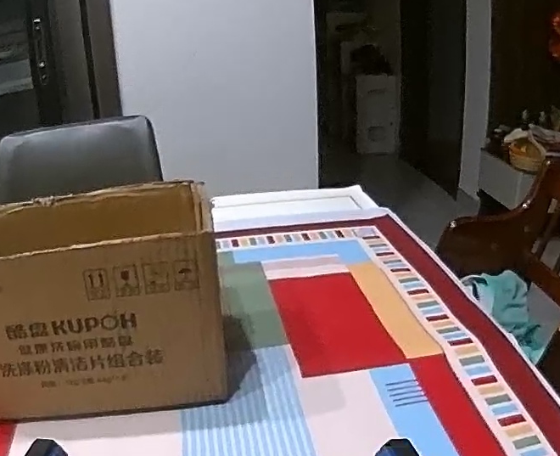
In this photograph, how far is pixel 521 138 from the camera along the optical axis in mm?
2265

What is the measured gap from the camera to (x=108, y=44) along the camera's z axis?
1427 mm

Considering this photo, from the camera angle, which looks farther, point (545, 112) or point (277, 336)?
point (545, 112)

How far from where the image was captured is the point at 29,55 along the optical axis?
1.48 metres

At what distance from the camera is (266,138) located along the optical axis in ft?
5.32

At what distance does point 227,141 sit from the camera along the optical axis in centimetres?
160.3

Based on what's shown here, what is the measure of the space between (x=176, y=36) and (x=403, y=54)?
2.42 metres

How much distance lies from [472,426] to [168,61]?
1.36 m

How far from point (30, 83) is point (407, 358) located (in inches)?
59.91

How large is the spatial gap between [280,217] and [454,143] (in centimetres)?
246.9

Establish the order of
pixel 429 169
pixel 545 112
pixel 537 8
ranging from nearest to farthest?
pixel 537 8
pixel 545 112
pixel 429 169

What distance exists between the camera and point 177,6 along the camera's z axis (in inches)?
55.74

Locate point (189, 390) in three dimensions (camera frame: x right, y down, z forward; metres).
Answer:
(-0.071, 0.129, 0.399)

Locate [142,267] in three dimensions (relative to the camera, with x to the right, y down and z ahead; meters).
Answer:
(-0.095, 0.027, 0.354)

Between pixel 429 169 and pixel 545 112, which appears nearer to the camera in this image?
pixel 545 112

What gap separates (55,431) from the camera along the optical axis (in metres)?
0.38

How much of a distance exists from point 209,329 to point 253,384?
8.7 centimetres

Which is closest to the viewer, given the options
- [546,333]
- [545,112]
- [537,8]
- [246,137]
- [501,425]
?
[501,425]

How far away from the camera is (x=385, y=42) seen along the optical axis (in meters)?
3.68

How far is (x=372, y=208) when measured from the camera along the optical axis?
0.83 metres

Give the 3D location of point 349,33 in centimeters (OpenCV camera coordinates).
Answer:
(55.6, -151.4, 385.9)

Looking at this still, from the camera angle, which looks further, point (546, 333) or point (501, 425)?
point (546, 333)

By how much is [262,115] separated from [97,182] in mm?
664
